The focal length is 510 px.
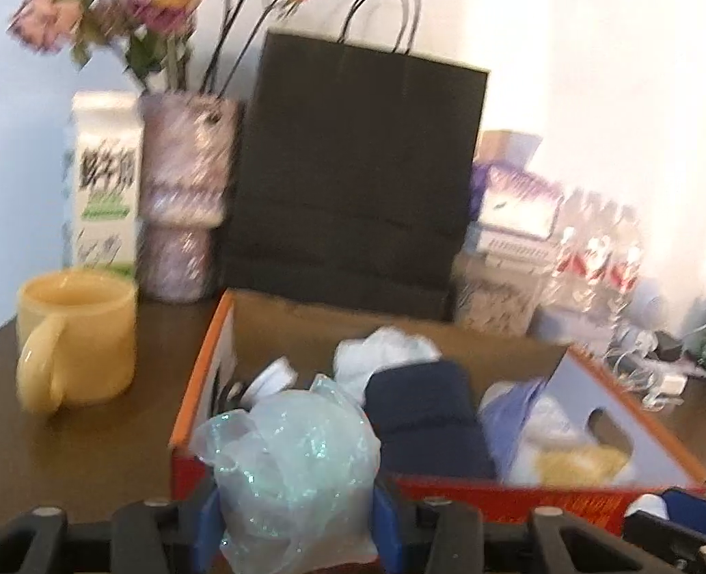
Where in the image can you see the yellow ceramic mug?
(78,343)

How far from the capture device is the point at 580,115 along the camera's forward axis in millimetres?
666

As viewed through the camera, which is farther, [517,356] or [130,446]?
[517,356]

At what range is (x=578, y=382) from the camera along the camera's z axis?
0.43 m

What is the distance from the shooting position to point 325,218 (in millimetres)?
567

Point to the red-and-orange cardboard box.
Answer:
(564,501)

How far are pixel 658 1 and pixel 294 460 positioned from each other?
87.9 cm

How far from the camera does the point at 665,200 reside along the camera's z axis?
2.332 ft

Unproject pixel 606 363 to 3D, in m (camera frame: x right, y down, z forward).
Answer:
(0.349, 0.094, 0.632)

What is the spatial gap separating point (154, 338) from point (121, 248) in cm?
11.7

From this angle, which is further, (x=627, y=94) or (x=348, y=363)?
(x=627, y=94)

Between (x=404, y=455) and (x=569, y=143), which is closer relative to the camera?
(x=404, y=455)

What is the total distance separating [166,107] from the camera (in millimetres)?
501

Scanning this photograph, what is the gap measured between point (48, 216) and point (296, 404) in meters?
0.67

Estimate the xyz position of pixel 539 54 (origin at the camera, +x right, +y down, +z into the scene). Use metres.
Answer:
(0.268, -0.334, 0.637)

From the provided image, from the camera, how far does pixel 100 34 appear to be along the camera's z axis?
17.66 inches

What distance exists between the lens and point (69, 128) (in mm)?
464

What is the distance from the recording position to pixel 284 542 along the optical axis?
115 mm

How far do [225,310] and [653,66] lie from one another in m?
0.74
